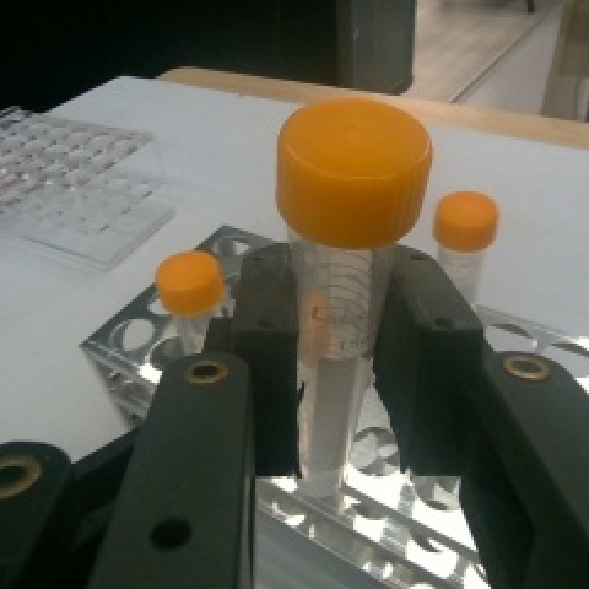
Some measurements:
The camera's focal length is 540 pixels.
Q1. In terms of depth, which comes first from the camera: the orange cap @ (357, 153) or the orange-capped tube @ (190, 283)?
A1. orange cap

Q2. What's the orange cap @ (357, 153)'s width? [cm] Just the number.
A2. 1.8

